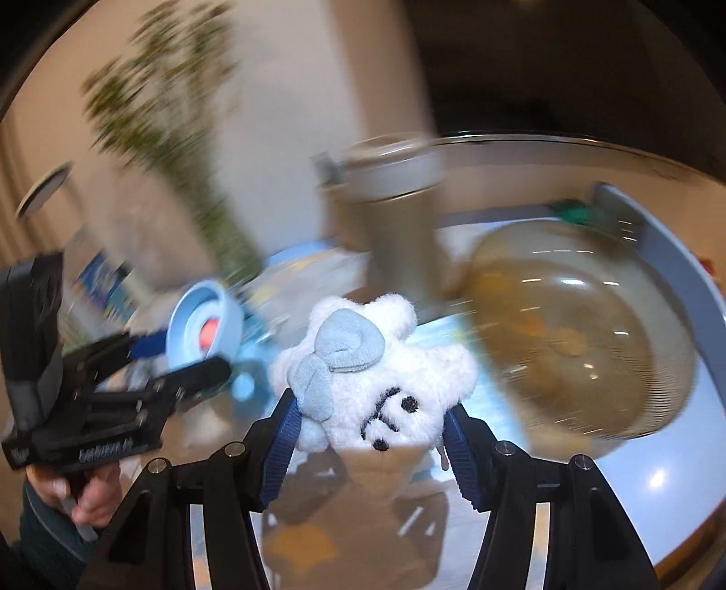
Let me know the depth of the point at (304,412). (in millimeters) 103 mm
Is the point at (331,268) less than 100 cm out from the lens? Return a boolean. true
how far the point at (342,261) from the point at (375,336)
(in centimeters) 33.7 cm
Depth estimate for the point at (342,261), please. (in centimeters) 42.8 cm
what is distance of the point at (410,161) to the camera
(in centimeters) 14.7 cm
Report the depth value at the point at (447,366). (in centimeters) 10.1 cm
